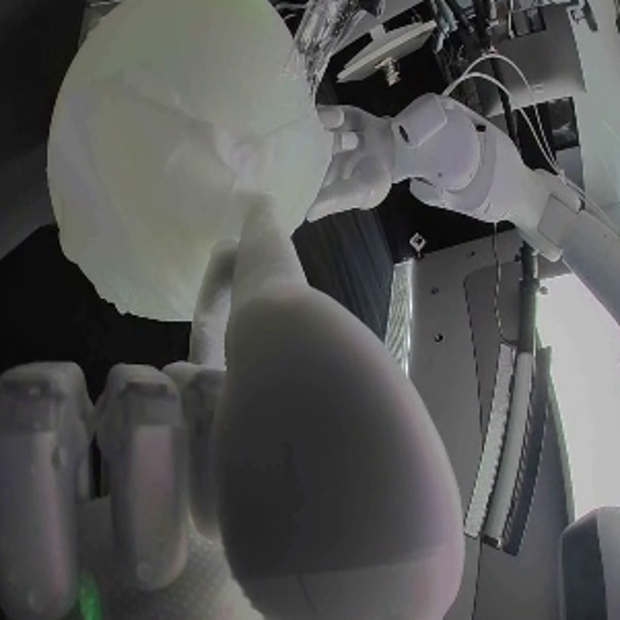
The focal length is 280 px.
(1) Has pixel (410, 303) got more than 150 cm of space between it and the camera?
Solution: Yep.
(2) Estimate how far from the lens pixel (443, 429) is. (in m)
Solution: 1.527
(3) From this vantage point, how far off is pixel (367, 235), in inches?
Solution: 89.3
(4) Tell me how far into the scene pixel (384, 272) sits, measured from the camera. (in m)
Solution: 2.443
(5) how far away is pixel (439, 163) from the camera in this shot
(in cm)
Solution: 30.0
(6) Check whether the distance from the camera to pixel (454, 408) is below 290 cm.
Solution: Yep.
